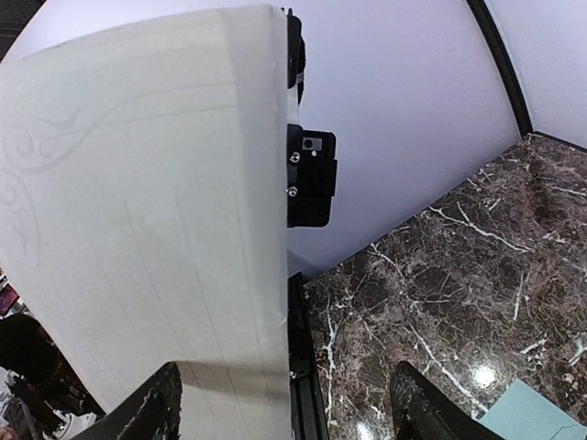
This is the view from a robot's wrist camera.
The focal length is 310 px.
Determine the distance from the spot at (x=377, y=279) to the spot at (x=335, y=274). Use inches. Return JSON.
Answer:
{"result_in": 4.7}
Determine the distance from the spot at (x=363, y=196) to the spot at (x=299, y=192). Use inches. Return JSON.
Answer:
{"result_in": 20.3}
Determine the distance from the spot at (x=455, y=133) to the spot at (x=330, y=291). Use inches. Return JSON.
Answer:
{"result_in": 18.5}
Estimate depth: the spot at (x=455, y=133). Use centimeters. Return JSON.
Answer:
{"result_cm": 64.7}
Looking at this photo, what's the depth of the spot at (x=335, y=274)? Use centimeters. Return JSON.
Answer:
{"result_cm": 70.1}
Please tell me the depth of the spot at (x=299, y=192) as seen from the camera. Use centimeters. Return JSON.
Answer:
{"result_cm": 21.6}
